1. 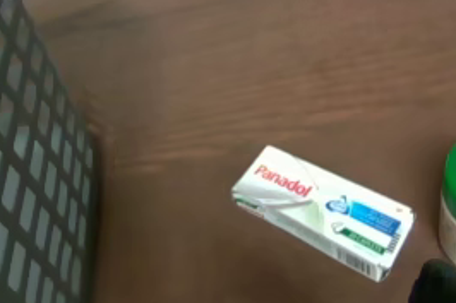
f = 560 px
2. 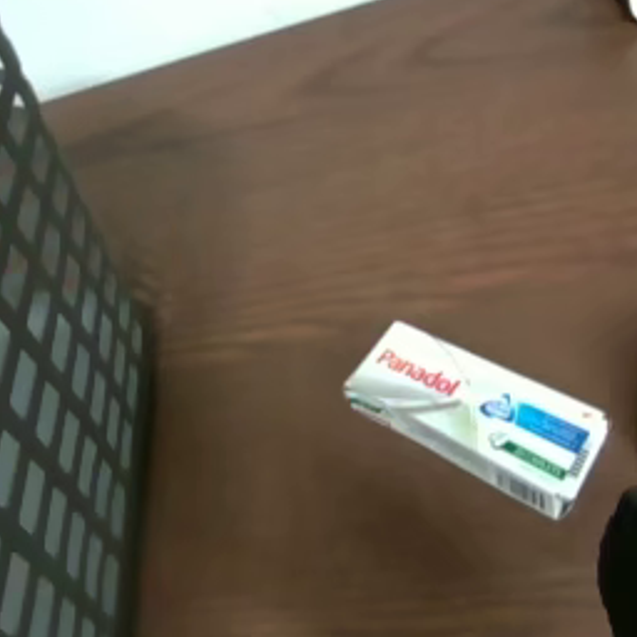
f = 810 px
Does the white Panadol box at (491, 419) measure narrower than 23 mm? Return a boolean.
false
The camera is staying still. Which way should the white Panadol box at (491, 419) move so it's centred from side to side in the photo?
left
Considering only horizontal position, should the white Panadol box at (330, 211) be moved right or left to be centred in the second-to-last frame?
left
